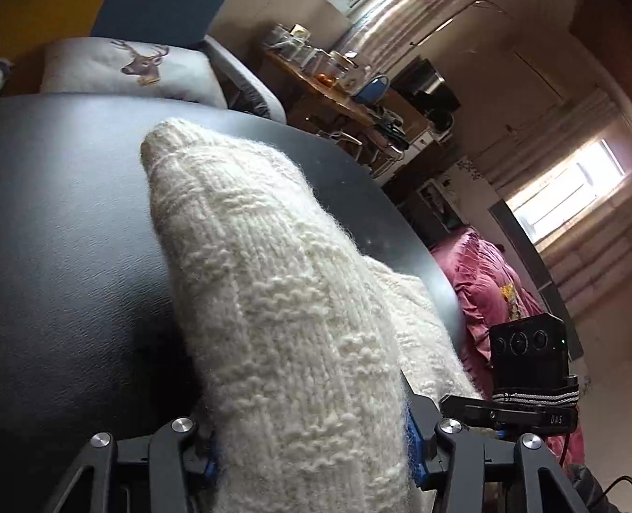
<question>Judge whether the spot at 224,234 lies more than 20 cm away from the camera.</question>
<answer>nope</answer>
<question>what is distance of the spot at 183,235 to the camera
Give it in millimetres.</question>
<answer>around 84 mm</answer>
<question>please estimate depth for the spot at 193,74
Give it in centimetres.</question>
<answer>around 58.8 cm</answer>
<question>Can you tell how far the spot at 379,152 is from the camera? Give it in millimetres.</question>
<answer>around 1648 mm</answer>
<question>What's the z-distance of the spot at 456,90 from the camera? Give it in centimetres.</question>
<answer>around 229.0 cm</answer>
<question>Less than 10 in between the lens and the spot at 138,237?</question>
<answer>yep</answer>
